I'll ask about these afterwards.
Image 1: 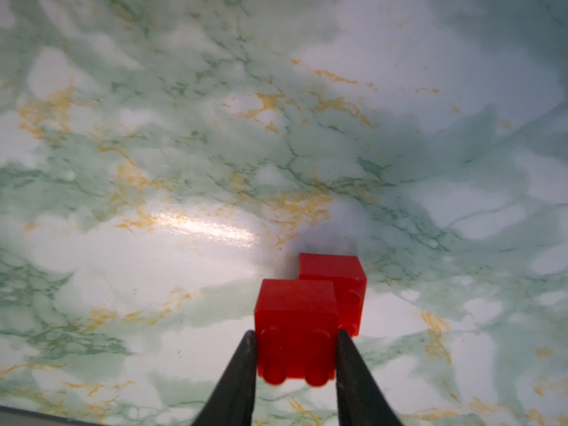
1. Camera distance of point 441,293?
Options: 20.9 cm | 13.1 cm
13.1 cm
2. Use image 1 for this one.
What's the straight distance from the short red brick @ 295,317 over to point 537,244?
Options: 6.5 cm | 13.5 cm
13.5 cm
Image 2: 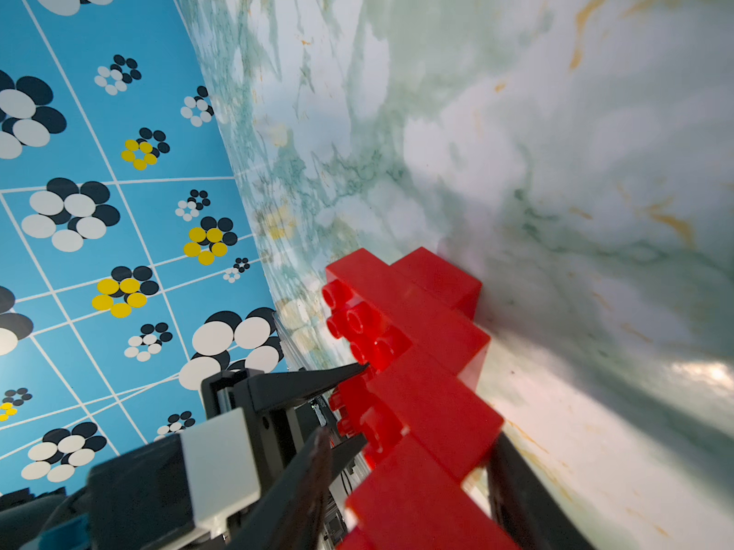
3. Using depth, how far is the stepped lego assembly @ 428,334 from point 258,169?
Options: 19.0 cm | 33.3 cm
33.3 cm
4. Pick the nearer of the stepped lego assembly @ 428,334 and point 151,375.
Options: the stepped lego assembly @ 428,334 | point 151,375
the stepped lego assembly @ 428,334
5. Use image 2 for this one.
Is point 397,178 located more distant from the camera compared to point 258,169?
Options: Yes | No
No
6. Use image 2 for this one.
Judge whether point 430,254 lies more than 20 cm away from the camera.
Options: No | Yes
No
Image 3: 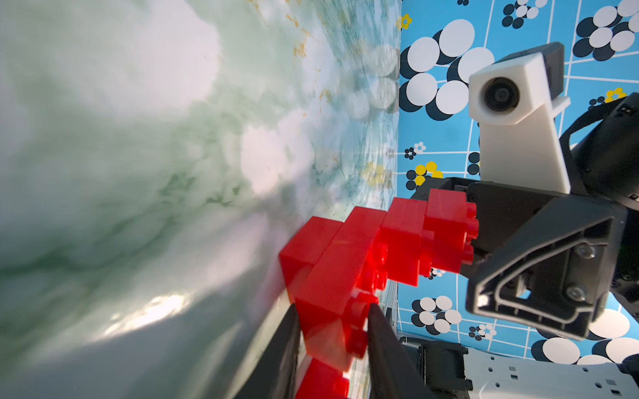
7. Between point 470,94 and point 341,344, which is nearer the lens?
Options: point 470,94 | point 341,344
point 341,344
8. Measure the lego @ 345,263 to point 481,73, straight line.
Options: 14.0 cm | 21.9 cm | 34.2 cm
14.0 cm
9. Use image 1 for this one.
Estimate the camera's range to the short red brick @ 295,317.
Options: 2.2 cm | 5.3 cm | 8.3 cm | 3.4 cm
8.3 cm
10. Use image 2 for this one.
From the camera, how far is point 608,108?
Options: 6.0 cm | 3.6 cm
6.0 cm
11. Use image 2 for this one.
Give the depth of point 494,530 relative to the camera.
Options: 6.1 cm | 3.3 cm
6.1 cm
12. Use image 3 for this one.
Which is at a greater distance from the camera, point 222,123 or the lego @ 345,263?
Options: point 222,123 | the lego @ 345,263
the lego @ 345,263
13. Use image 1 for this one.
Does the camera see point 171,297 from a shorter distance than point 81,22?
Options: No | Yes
No
